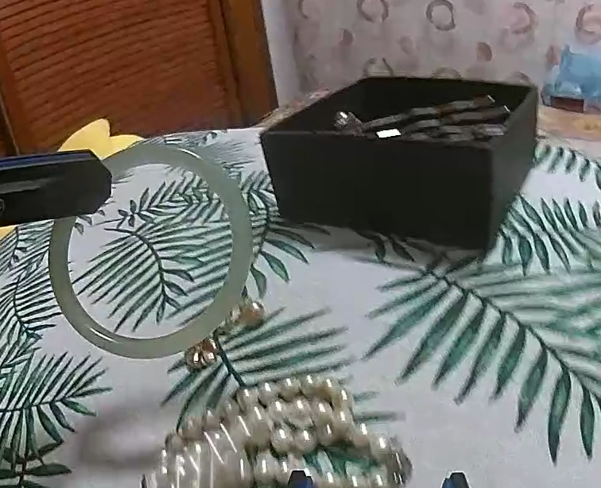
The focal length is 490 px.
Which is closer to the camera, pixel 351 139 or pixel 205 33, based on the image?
pixel 351 139

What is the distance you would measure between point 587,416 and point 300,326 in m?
0.12

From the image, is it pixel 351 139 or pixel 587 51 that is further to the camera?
pixel 587 51

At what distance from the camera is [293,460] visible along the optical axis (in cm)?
15.0

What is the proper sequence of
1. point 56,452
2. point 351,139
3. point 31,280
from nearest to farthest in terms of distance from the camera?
1. point 56,452
2. point 351,139
3. point 31,280

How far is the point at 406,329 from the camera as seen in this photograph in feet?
0.64

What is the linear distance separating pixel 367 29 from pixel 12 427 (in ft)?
7.38

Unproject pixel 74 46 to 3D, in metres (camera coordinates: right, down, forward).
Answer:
(-0.532, -0.488, 0.999)

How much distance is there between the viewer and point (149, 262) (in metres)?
0.29

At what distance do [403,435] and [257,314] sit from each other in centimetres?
9.2

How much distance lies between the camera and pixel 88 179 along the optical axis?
14.8 centimetres

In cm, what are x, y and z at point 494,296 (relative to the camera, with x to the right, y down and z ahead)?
(8.4, 2.1, 20.0)

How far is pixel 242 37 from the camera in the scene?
4.918 feet

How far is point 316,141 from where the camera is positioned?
0.822ft

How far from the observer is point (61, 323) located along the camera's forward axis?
26.1 centimetres

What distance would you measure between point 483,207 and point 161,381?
164 millimetres

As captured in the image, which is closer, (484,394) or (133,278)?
(484,394)

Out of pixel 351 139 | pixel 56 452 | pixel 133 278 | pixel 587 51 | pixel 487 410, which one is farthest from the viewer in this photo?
pixel 587 51

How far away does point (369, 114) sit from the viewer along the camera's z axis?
1.158 ft

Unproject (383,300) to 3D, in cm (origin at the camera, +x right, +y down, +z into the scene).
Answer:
(3.7, 2.5, 21.4)

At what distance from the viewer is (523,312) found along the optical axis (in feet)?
0.62

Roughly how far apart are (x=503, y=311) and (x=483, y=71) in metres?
2.05

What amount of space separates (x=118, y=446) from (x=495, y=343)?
155 mm
